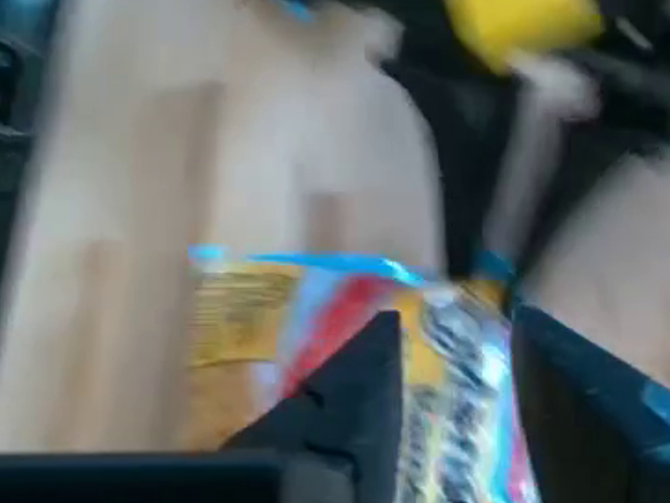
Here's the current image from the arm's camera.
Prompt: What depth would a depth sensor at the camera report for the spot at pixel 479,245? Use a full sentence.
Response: The distance from the camera to the spot at pixel 479,245 comes out to 0.179 m.

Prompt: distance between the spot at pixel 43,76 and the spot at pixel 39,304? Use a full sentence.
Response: Going straight from the spot at pixel 43,76 to the spot at pixel 39,304 covers 0.109 m.

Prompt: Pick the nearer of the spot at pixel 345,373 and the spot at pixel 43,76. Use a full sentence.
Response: Between the spot at pixel 345,373 and the spot at pixel 43,76, the one more in the foreground is the spot at pixel 345,373.

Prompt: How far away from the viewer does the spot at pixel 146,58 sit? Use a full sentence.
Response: The camera is separated from the spot at pixel 146,58 by 0.284 m.

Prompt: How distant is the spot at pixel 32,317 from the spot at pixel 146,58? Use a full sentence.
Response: The spot at pixel 146,58 and the spot at pixel 32,317 are 0.125 m apart.

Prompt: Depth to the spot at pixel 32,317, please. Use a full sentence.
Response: From the viewpoint of this photo, the spot at pixel 32,317 is 0.267 m away.

